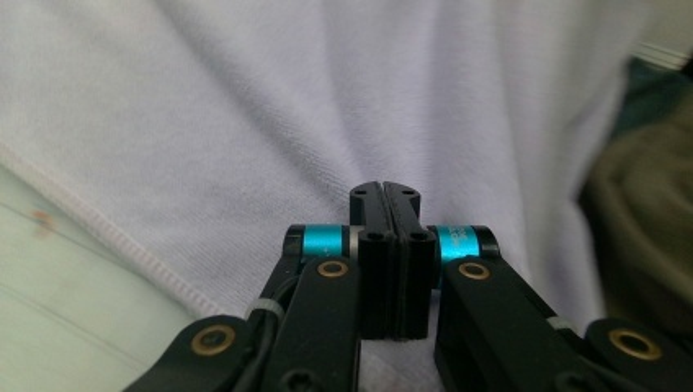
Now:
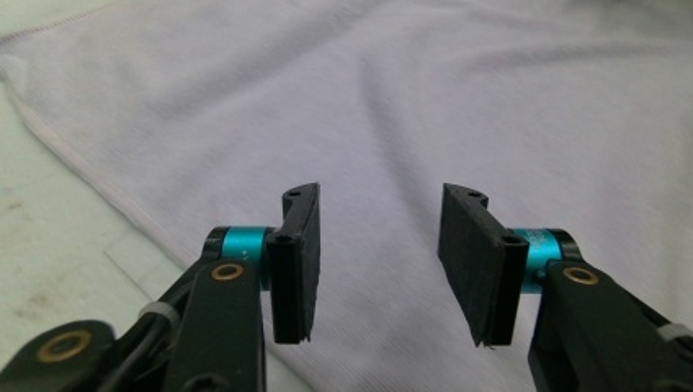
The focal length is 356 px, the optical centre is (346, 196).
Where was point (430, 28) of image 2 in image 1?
out of view
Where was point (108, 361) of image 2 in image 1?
on the gripper
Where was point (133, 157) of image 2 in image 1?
out of view
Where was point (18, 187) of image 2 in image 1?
out of view
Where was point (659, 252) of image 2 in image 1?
[415, 74]
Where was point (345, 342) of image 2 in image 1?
[84, 202]
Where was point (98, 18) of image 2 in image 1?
out of view
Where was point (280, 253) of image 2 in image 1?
on the gripper
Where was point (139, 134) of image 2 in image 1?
out of view
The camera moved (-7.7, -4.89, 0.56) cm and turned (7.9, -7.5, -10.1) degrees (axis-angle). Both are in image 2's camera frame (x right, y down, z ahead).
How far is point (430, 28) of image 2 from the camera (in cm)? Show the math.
In image 1: out of view, so can't triangulate
Depth ≈ 23.7 cm
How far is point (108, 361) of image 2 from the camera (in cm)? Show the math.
In image 1: it moves with the camera, so can't triangulate
Depth ≈ 5.1 cm
